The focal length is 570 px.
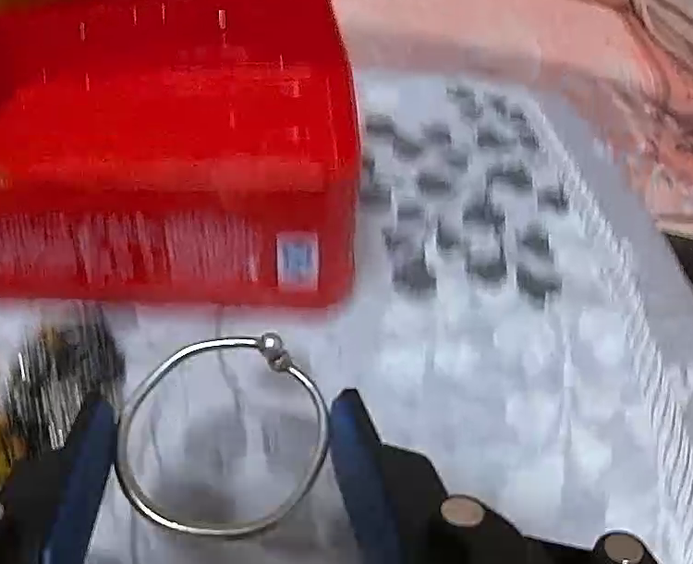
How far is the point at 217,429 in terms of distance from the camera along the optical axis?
0.623ft

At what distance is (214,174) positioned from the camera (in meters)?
0.178

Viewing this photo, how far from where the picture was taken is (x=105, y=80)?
1.203 feet

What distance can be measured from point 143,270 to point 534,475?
16.3cm

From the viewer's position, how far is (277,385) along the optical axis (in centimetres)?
20.6

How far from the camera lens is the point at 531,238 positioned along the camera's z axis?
0.895 ft

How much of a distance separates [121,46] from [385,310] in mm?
273

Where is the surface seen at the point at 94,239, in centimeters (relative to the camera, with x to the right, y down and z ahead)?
(-9.2, -1.6, 19.3)

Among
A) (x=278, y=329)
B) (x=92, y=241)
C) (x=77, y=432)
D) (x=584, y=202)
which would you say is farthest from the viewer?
(x=584, y=202)

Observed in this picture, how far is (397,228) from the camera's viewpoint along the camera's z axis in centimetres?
27.0

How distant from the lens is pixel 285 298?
0.221 m

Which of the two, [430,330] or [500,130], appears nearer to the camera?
[430,330]

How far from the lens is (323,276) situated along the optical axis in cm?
21.5

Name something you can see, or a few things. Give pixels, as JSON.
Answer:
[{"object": "thin silver bangle", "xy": [221, 438]}]

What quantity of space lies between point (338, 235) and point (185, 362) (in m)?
0.075

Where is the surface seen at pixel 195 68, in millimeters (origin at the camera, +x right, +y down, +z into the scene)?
(-102, -151, 370)

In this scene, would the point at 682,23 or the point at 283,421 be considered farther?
the point at 682,23

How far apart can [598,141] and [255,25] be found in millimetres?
244
